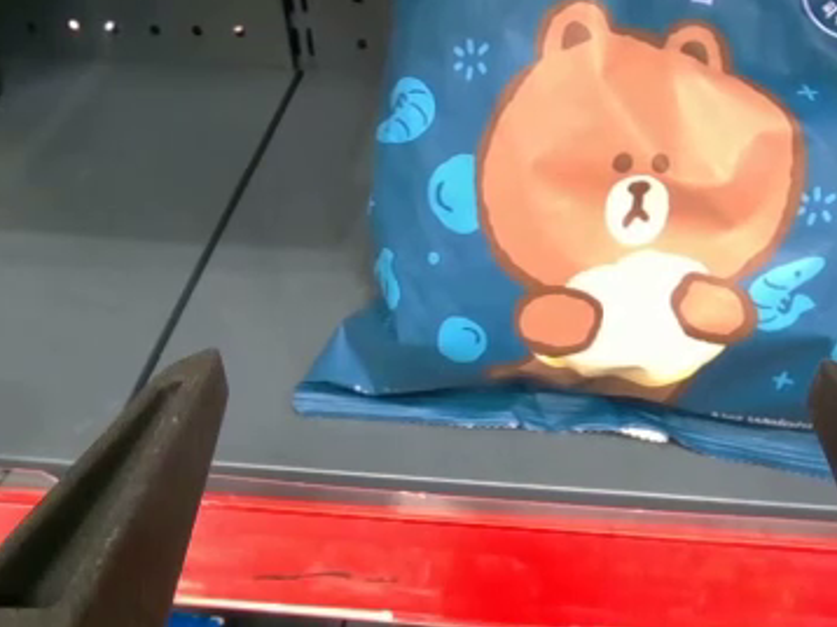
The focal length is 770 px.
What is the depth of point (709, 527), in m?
0.21
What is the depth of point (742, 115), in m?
0.17
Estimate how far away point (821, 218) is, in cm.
17.8
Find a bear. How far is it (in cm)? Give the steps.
Pixel: (660, 193)
Endpoints: (592, 391), (671, 29)
Apparent size = √((671 - 592)² + (391 - 29)²) = 371 px
Real size ≈ 8.6 cm
Distance from the camera = focal length × real size / apparent size = 770 × 8.6 / 371 = 17.8 cm
